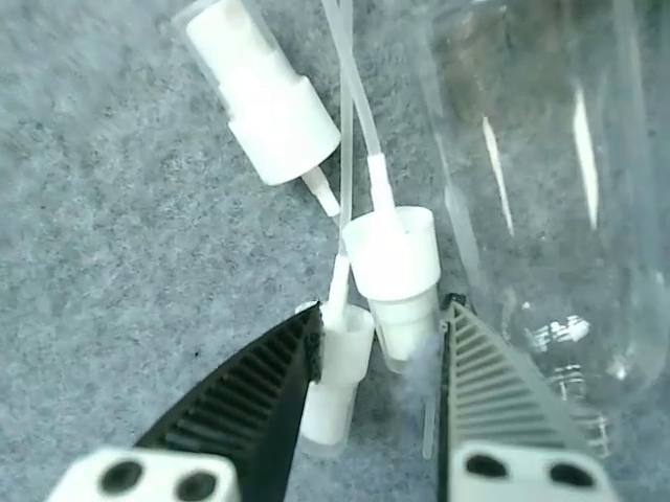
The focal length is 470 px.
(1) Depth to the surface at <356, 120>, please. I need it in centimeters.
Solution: 12.3 centimeters
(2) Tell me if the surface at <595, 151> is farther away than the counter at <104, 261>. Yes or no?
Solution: no
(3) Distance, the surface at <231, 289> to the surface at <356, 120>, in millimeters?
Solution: 62 millimeters
